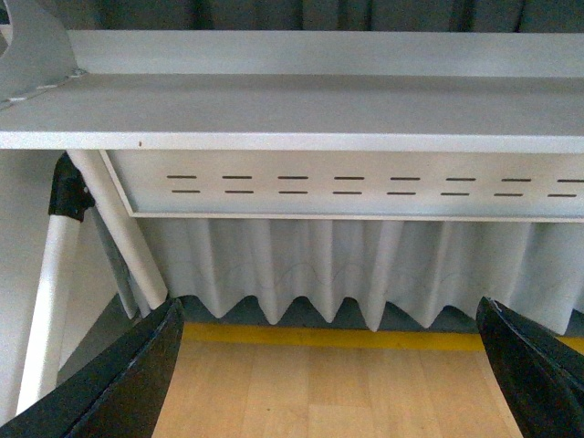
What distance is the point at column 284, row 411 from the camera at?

~67.3 centimetres

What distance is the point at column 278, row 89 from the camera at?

~48.0 centimetres

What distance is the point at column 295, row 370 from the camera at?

~75.1 centimetres

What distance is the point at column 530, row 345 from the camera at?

~7.8 centimetres

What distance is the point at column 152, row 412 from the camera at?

~8.4 centimetres

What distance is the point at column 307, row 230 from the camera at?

~71.5 centimetres

